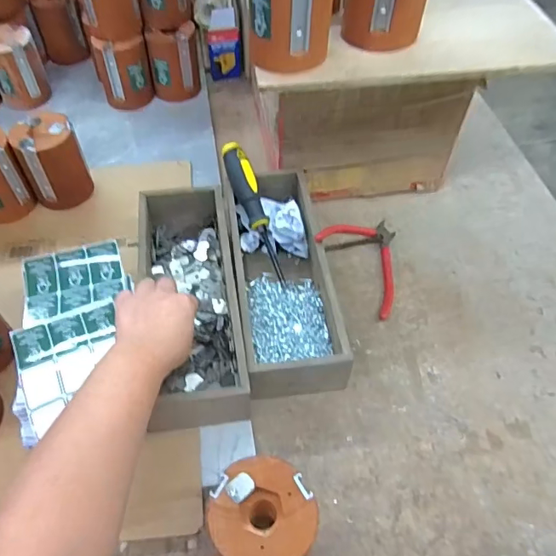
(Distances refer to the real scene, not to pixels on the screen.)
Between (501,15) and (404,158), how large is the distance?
172 millimetres

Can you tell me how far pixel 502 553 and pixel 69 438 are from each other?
1.208 feet

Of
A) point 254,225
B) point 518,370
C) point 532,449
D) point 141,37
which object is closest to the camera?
point 532,449

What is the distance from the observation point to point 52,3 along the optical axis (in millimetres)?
816

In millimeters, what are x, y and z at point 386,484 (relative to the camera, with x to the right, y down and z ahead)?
(99, 191, 433)

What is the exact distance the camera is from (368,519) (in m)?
0.414

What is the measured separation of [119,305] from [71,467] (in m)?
0.186

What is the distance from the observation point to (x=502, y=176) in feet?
2.288

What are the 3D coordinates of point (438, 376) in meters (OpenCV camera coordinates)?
(0.165, 0.104, 0.504)

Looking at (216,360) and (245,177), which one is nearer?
(216,360)

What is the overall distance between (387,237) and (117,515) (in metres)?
0.452

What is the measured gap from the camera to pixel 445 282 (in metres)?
0.589

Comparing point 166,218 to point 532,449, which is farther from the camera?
point 166,218

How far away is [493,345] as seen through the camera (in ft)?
1.735

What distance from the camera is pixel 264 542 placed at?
31.5 cm

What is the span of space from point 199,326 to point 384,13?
1.164 ft

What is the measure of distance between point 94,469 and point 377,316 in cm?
36.0

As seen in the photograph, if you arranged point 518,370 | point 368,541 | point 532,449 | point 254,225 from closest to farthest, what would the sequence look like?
1. point 368,541
2. point 532,449
3. point 518,370
4. point 254,225

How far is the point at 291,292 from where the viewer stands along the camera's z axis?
0.550 metres

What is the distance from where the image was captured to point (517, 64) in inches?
19.54

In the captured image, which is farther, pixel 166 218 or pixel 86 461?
pixel 166 218

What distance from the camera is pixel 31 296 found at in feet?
1.547

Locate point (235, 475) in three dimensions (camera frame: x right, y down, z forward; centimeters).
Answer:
(-3.2, 14.6, 33.9)
